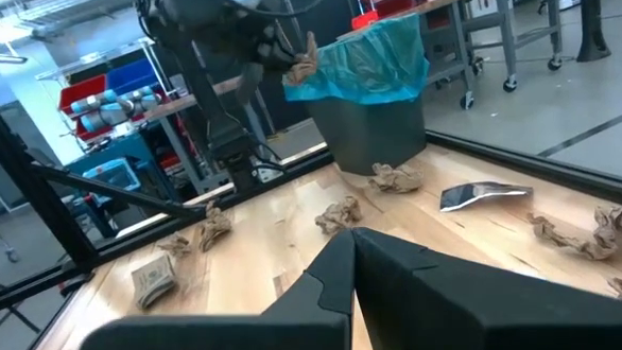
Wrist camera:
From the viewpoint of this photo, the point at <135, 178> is 251 centimetres away.
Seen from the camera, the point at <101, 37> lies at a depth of 424 centimetres.
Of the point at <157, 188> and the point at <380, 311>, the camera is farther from the point at <157, 188>.
